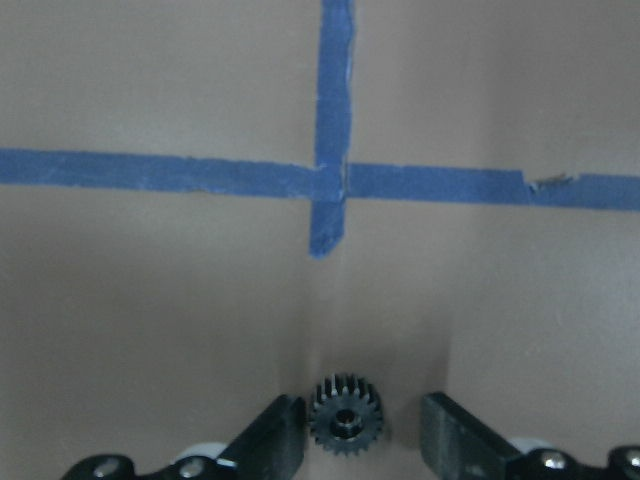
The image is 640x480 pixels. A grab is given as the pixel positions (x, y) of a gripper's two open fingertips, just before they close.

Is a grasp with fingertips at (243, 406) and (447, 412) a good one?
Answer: Yes

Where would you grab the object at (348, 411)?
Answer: [[275, 412], [416, 413]]

